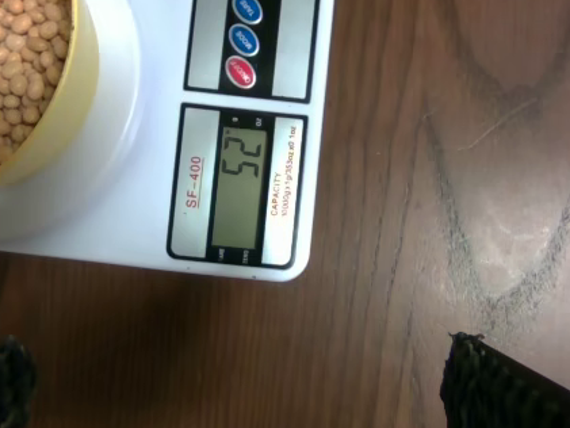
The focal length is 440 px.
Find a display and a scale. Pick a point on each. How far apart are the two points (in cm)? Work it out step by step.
Display: at (244, 141), depth ≈ 19.6 cm
Scale: at (175, 191), depth ≈ 19.5 cm
Difference across the image ≈ 3.8 cm
Depth difference = 19.6 - 19.5 = 0.1 cm
Total distance = sqrt(difference across the image^2 + depth difference^2) = sqrt(3.8^2 + 0.1^2) = 3.8 cm
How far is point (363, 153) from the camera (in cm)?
20.7
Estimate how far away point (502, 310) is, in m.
0.20
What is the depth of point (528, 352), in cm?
19.4
